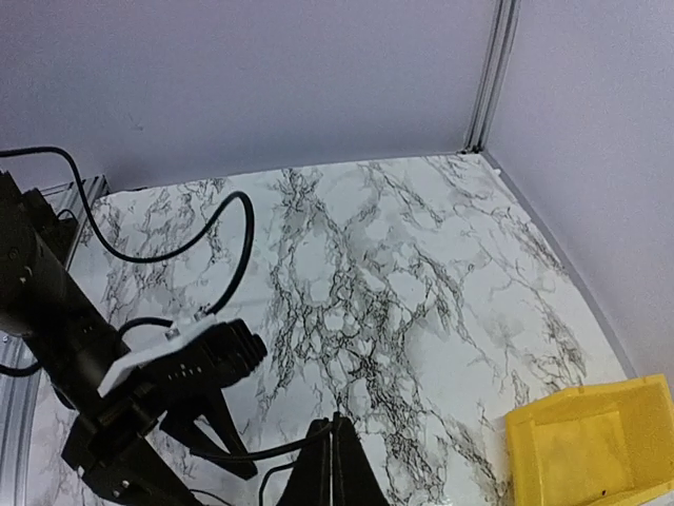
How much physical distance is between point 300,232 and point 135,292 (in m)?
0.23

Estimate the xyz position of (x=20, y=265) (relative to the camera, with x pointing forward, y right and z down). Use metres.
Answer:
(0.124, -0.140, 0.007)

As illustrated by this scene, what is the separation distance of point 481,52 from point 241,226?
0.51 m

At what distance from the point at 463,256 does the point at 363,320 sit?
0.551 feet

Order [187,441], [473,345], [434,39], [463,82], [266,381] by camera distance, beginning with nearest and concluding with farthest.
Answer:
[187,441]
[266,381]
[473,345]
[434,39]
[463,82]

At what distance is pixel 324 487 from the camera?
0.07 metres

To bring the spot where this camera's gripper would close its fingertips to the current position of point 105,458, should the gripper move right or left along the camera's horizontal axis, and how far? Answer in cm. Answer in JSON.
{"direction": "left", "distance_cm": 12.4}

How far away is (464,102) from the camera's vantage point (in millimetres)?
621

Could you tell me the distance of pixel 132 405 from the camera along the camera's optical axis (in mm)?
168

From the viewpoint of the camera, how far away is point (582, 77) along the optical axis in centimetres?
37.3

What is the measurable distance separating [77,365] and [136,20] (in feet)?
1.61

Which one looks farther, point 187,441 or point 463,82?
point 463,82

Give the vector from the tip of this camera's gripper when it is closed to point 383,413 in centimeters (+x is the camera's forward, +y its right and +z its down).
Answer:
(22.7, 5.2, 10.4)

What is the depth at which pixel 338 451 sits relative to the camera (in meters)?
0.08

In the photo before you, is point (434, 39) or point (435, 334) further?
point (434, 39)

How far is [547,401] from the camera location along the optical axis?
0.26 meters

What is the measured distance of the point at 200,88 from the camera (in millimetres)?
515

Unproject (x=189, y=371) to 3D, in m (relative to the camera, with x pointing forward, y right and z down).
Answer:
(0.156, -0.065, 0.057)

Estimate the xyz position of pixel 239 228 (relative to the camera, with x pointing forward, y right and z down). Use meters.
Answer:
(0.487, -0.121, -0.030)

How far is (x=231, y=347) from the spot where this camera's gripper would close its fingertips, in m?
0.08

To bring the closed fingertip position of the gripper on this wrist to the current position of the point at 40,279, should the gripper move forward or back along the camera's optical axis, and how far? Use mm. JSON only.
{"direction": "forward", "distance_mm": 42}

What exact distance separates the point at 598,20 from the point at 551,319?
1.301ft

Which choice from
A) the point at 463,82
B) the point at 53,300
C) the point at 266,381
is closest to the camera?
the point at 53,300

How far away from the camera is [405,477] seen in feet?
0.92

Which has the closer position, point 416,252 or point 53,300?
point 53,300

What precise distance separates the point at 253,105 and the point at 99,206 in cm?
31.0

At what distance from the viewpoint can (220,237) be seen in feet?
1.56
